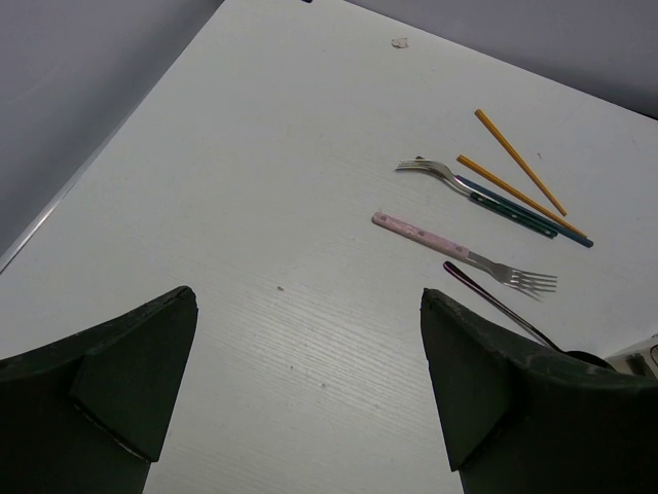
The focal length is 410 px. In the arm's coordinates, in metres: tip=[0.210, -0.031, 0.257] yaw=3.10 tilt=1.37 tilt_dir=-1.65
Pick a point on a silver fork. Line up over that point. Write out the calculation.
Silver fork: pixel (521, 280)
Spot straight below the gripper: (267, 393)
Error right in the image ≈ 0.281 m
Error up in the image ≈ 0.129 m
Image right, in the arm's axes = (cos(yaw), sin(yaw)) = (cos(3.10), sin(3.10)) = (-0.999, 0.042)
Image up, in the arm's axes = (-sin(yaw), cos(yaw)) = (-0.042, -0.999)
Move = error right × image right + error up × image up = 0.281 × (-0.999, 0.042) + 0.129 × (-0.042, -0.999) = (-0.286, -0.117) m
New position = tip + move = (0.210, -0.031) + (-0.286, -0.117) = (-0.076, -0.148) m
Length of the move = √((-0.286)² + (-0.117)²) = 0.309 m
Lined up already (within 0.02 m)? 0.309 ≥ 0.02, so no
